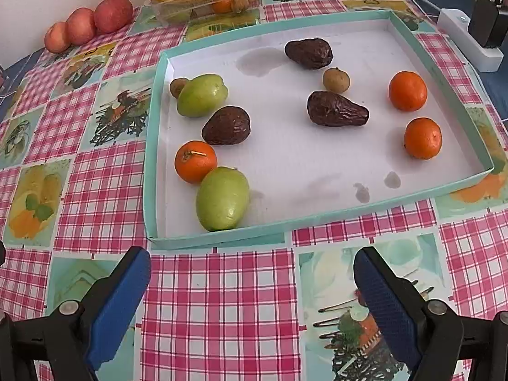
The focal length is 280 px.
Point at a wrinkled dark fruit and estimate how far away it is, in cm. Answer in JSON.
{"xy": [332, 110], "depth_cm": 22.2}
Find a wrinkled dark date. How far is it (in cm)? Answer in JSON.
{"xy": [314, 54], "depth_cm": 25.5}
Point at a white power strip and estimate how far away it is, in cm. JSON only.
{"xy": [453, 21], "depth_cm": 27.3}
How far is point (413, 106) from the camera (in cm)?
22.2
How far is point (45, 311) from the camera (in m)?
0.20
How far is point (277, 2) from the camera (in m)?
0.39
